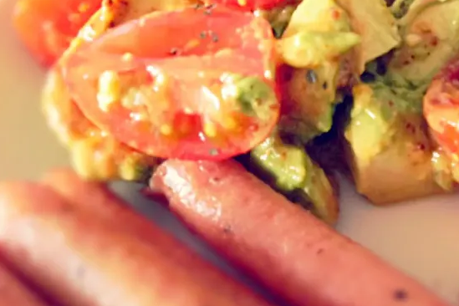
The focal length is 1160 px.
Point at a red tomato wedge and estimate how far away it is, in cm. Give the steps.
Pixel: (180, 83)
Edges: (66, 81), (275, 84)
Span in pixels = sqrt((275 - 66)^2 + (84 - 81)^2) = 209 px
True span: about 3.7 cm
Distance from the camera = focal length * true span / span in pixels = 1160 * 3.7 / 209 = 20.5 cm
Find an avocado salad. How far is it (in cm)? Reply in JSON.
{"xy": [310, 42], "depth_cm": 20.4}
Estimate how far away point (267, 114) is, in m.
0.20
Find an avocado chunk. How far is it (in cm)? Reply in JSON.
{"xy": [314, 64], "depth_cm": 20.5}
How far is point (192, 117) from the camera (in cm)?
20.8
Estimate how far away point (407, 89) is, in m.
0.22
